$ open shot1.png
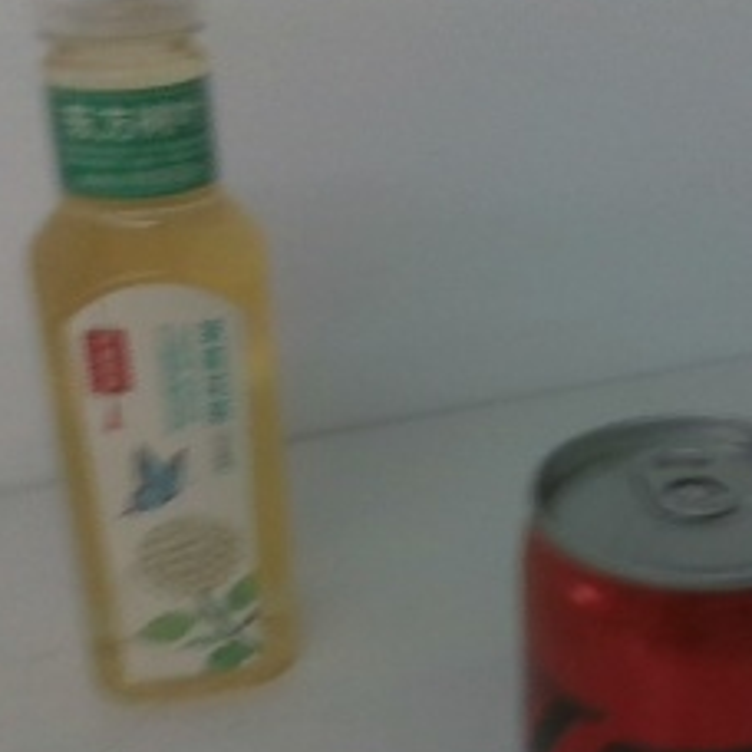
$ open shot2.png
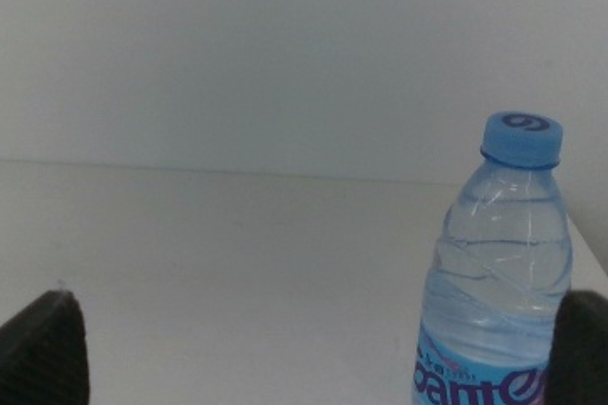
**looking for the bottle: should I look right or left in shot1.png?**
left

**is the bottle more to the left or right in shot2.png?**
right

